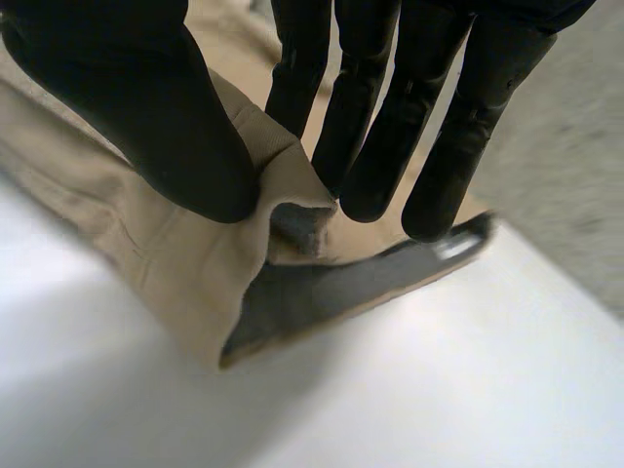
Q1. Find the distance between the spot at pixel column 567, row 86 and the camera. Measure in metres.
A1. Around 0.528 m.

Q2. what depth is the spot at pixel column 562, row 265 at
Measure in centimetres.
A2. Estimated at 55.5 cm.

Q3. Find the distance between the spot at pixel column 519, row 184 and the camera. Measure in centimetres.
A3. 57.9 cm or so.

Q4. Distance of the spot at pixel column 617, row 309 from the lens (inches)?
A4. 20.5 in.

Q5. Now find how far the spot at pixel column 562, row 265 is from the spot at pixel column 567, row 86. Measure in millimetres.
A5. Around 253 mm, point to point.

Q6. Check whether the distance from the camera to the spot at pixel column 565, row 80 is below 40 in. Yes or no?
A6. Yes

